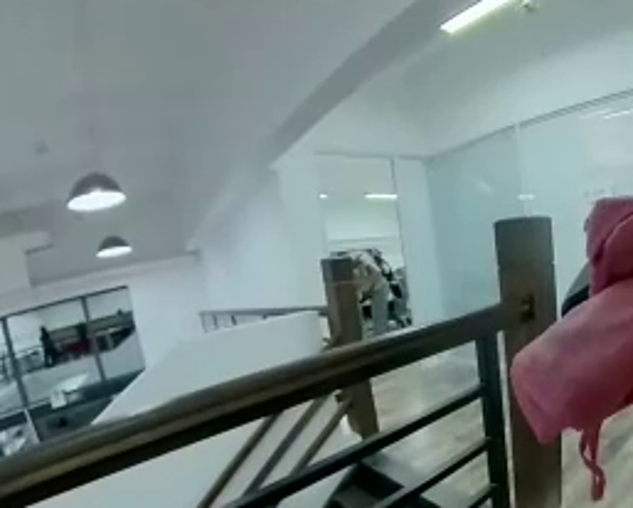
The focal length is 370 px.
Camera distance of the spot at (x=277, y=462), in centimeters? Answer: Approximately 226.1 centimeters
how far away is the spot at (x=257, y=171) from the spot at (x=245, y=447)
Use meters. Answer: Approximately 2.267 meters
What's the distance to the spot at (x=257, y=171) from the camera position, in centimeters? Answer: Approximately 350.4 centimeters
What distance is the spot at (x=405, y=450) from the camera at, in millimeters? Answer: Approximately 2263 millimeters
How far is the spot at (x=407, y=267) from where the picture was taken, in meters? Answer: Approximately 4.223 meters
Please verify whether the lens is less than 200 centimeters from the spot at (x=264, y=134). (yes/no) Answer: No
